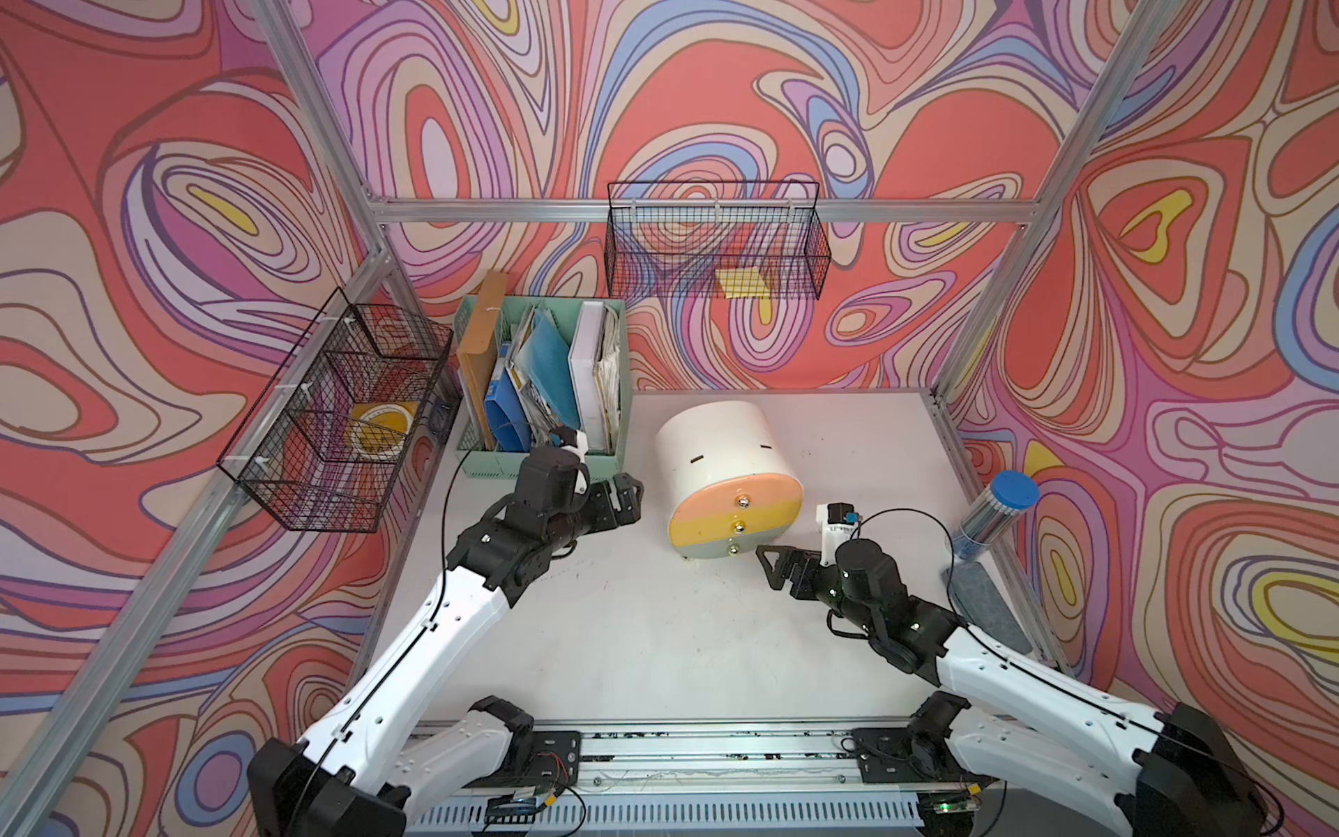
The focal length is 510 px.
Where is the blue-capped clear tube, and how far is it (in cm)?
(1008, 495), 80.9 cm
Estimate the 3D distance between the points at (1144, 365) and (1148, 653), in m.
0.408
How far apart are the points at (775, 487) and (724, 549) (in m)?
0.200
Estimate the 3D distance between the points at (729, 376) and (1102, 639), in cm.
83.9
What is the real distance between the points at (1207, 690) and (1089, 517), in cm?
26.2
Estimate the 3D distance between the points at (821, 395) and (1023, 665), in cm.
81.3
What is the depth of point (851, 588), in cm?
63.6
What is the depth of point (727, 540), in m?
0.911
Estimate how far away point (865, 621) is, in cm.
64.7
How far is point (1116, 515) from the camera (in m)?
0.773
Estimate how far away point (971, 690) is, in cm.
54.6
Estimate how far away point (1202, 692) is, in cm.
65.2
